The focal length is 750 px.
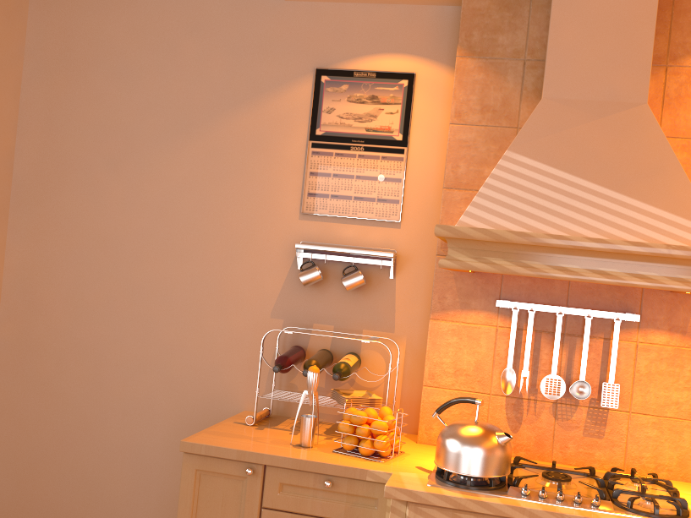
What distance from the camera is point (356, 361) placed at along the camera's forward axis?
295 centimetres

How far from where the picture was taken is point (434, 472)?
7.89 feet

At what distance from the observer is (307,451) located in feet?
8.36

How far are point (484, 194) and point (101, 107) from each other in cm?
185

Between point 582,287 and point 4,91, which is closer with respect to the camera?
point 582,287

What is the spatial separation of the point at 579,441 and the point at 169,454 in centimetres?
170

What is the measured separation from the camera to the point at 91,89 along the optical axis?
11.0 feet

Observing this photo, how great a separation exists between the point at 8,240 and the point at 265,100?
1341 mm

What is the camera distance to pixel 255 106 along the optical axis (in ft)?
10.4

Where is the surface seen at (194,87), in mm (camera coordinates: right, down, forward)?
(-646, -732, 3243)

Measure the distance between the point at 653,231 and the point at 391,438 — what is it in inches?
43.2

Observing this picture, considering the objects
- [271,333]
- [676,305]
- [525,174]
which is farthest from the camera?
[271,333]

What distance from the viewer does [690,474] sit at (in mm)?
2615

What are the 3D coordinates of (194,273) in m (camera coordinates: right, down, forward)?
(-0.64, 0.06, 3.21)

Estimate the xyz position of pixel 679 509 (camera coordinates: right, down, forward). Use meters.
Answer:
(0.98, 0.73, 2.15)

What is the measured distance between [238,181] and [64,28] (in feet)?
3.52

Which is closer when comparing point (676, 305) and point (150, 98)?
point (676, 305)

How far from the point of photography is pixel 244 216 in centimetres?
317

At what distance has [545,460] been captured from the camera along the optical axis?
272cm

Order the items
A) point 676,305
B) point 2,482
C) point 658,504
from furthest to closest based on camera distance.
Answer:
point 2,482 > point 676,305 > point 658,504

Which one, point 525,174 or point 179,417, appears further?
point 179,417

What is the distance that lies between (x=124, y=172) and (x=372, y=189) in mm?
1101

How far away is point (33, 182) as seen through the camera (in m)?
3.40
